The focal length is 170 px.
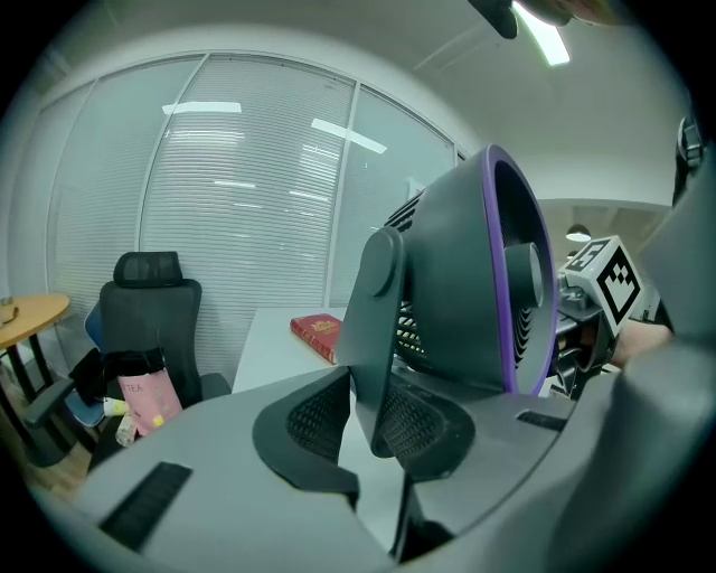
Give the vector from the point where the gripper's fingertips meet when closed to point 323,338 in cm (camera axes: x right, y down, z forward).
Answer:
(-12.0, 11.8, 42.0)

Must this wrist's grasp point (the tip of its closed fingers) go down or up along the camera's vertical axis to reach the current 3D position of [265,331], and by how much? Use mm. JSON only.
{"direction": "down", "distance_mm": 124}

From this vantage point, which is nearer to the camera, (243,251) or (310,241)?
(243,251)

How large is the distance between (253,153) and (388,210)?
90.8 cm

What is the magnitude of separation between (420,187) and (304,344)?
4.507ft

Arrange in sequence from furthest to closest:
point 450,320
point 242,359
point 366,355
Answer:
point 242,359
point 366,355
point 450,320

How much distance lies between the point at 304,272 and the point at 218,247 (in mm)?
480

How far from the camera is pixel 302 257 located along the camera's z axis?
92.0 cm

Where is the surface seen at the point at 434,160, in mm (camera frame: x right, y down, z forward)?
(683, -1128, 1243)

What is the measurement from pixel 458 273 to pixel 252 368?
505 mm

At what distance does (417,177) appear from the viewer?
1188 millimetres

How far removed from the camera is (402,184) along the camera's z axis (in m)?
1.134

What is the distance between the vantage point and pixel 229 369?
0.813 m

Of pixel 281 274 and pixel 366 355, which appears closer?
pixel 366 355

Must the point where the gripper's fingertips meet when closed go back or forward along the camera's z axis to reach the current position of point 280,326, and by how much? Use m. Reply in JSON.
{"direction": "forward", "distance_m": 0.549}

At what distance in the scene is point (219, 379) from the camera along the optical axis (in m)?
0.429

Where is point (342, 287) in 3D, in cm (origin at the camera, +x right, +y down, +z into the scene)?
(-10.0, 0.8, 107.4)

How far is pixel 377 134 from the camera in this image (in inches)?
38.14

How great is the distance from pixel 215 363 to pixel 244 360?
676mm

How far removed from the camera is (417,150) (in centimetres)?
114.5

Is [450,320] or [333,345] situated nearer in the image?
[450,320]

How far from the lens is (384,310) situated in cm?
8.7

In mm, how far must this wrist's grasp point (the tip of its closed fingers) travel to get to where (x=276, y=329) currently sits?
628

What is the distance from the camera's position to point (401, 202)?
3.791ft

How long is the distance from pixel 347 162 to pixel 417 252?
3.743 feet

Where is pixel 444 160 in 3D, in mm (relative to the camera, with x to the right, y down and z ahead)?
(822, -1199, 1298)

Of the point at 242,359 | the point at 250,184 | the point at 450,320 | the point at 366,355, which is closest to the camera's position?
the point at 450,320
